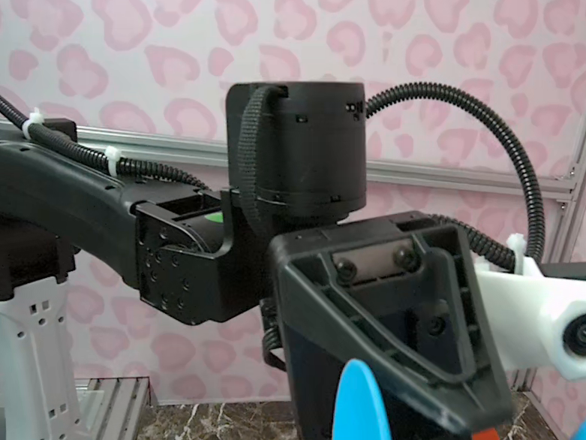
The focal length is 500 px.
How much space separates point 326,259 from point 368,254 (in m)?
0.014

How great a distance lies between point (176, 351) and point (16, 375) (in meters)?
0.420

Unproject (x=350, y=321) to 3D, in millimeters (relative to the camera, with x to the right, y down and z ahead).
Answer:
(18, 28, 145)

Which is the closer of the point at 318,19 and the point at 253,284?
the point at 253,284

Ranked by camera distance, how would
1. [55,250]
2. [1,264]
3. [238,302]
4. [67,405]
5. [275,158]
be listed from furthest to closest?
1. [67,405]
2. [55,250]
3. [1,264]
4. [238,302]
5. [275,158]

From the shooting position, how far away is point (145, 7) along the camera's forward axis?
754 mm

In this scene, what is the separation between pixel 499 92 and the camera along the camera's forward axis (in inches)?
31.56

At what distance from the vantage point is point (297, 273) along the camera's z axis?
0.163m

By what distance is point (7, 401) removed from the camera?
1.738ft

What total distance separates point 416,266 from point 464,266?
0.016 meters

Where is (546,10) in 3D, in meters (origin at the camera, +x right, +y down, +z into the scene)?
(0.400, -0.307, 0.764)

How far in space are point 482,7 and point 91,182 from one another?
2.133 feet

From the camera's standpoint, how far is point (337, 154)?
0.801ft

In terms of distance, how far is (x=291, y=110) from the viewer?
0.788 ft

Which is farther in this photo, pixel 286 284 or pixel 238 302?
pixel 238 302

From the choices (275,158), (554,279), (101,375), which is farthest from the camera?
(101,375)

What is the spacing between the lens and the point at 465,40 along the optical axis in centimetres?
77.7

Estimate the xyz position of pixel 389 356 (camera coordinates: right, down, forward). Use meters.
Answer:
(0.027, 0.035, 0.133)

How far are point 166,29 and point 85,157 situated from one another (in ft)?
1.447

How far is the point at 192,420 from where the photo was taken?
2.721 ft

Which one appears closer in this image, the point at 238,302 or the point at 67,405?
the point at 238,302

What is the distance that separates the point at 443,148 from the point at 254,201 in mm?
630

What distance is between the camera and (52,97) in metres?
0.783
